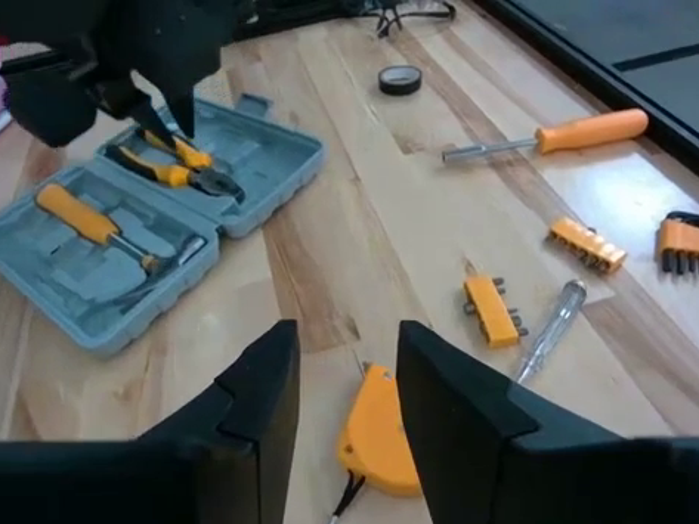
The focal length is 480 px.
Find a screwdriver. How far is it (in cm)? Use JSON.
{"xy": [618, 126], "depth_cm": 39.5}
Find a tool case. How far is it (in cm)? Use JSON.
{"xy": [83, 281], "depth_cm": 35.9}
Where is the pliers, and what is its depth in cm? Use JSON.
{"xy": [194, 174], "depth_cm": 42.2}
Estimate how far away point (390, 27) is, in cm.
60.7
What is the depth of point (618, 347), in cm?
28.4
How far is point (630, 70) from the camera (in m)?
1.851
